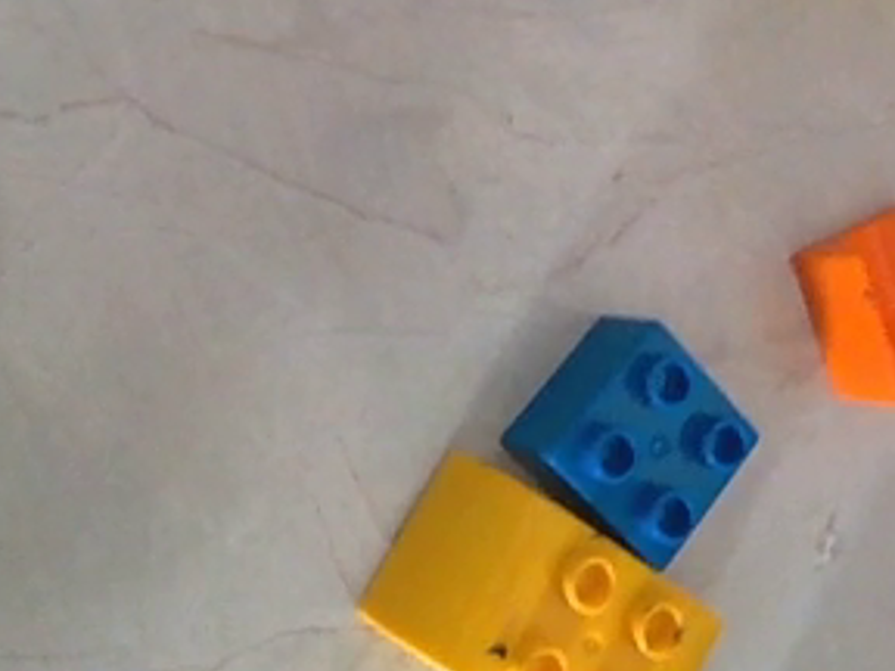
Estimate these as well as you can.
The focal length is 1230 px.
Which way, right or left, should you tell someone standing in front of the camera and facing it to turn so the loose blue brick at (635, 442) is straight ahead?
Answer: Left
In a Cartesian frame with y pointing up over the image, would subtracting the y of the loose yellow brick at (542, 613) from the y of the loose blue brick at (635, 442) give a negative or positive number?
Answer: Positive
